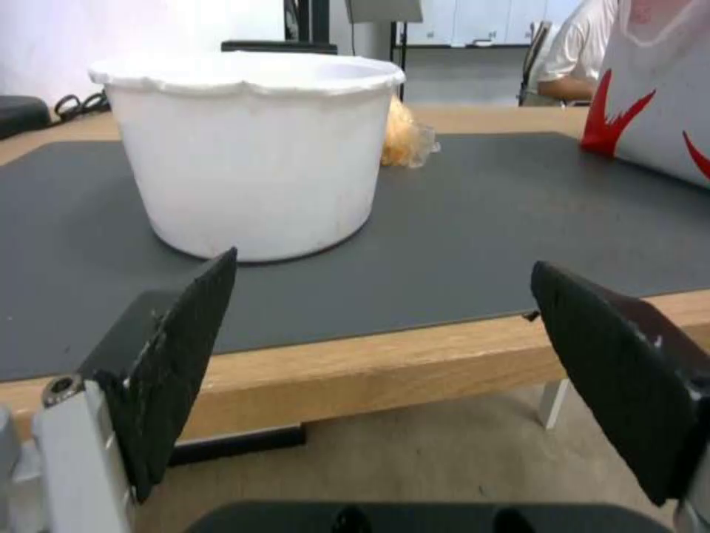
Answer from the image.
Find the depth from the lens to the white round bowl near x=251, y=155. 22.8 centimetres
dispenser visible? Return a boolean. False
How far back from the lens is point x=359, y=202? 28.9 centimetres
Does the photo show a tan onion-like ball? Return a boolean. True
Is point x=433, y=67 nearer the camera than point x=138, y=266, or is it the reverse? Point x=138, y=266
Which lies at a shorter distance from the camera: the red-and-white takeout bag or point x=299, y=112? Point x=299, y=112
